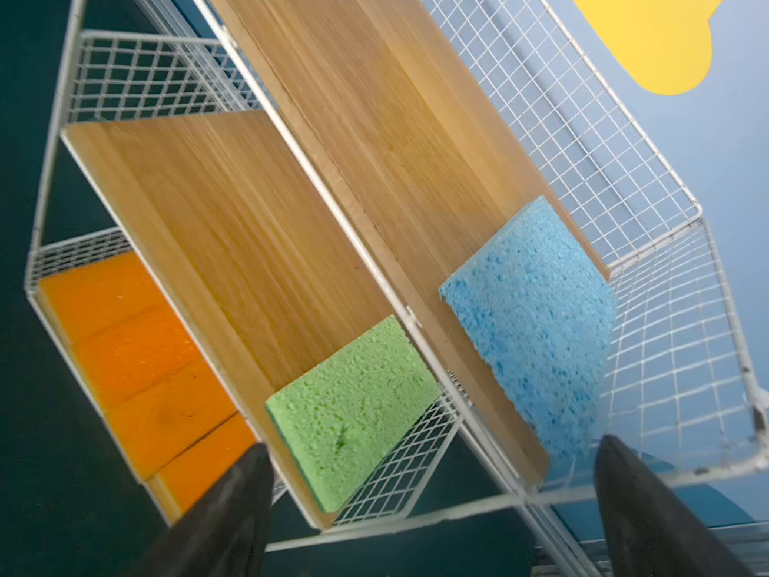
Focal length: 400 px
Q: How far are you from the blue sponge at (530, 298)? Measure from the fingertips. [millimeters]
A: 92 mm
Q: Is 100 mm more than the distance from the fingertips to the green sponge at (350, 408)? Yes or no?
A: no
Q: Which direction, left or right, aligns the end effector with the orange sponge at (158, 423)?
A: left
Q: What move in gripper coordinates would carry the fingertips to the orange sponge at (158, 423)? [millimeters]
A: 256 mm left, 240 mm down, 206 mm forward
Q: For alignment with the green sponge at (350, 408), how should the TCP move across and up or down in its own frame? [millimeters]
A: 47 mm left, 124 mm down
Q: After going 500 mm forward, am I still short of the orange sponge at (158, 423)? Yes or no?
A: no
